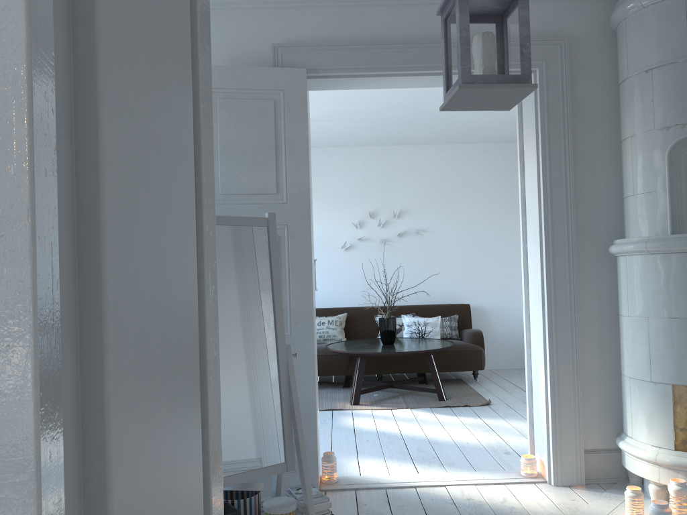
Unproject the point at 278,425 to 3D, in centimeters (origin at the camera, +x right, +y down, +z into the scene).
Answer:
(-28, 68, 258)

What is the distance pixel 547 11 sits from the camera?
3.39 meters

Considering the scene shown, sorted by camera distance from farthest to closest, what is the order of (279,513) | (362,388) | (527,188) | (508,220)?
(508,220) > (362,388) > (527,188) > (279,513)

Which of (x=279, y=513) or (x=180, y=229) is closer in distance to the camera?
(x=180, y=229)

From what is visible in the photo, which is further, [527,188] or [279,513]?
[527,188]

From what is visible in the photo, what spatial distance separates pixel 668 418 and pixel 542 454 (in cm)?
78

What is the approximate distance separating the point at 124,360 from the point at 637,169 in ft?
10.5

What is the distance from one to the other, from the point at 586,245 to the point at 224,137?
2.10 metres

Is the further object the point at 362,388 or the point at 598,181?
the point at 362,388

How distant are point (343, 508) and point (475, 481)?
0.81 metres

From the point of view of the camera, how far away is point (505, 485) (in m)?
3.32

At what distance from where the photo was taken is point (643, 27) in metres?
2.98

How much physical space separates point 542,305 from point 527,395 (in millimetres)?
621

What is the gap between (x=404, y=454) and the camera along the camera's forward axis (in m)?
3.95

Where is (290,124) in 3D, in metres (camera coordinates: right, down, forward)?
(-0.29, -0.79, 3.25)

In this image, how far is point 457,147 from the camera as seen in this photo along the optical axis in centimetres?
737

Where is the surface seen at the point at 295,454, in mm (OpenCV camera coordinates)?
(-259, 1005, 3216)

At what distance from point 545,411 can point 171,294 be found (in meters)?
3.26

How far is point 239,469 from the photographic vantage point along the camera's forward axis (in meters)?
2.45

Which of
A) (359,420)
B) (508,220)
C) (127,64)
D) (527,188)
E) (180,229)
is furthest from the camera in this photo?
(508,220)

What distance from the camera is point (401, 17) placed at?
337 cm

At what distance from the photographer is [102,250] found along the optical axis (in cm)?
31

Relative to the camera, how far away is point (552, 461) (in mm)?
3298
